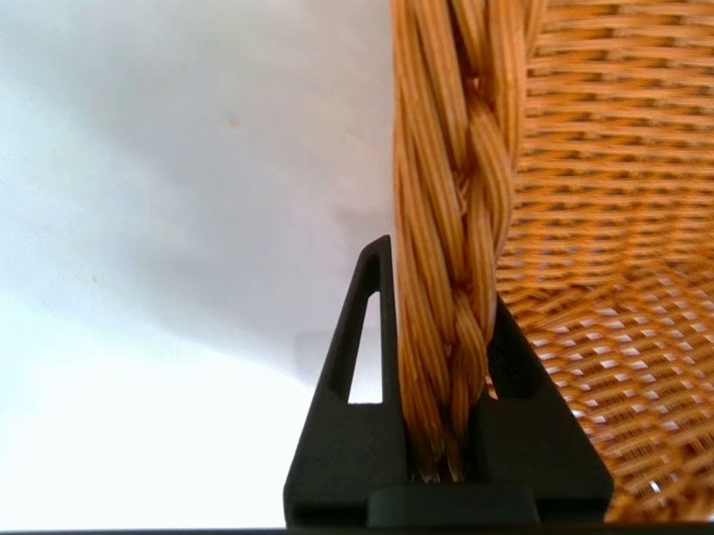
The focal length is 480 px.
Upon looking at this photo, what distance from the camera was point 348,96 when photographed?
0.481 feet

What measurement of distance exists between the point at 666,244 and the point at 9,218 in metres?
0.21

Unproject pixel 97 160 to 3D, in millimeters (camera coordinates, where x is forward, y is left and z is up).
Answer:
(137, 72, 30)

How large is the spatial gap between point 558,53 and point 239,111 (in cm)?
9.0

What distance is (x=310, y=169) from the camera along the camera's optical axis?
15.5 cm

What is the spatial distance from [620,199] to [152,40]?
0.485 feet

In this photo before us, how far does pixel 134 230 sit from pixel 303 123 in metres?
0.06

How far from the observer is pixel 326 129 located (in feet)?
0.49

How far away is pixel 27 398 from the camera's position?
0.559 ft

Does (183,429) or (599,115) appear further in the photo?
(183,429)

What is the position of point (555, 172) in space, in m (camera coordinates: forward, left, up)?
(0.147, -0.062, 0.030)

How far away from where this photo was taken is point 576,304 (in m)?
0.17

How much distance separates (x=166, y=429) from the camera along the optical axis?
7.68 inches

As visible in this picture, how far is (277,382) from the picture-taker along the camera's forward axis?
199 millimetres

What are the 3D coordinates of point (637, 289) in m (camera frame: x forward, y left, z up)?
(0.174, -0.105, -0.008)

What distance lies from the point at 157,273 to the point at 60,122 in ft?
0.17

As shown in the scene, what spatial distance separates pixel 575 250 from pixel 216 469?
0.18 m

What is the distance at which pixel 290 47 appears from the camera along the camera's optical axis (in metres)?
0.14

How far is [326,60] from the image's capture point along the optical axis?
0.458 feet

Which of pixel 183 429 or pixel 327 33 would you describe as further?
pixel 183 429

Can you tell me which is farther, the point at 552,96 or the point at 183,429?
the point at 183,429
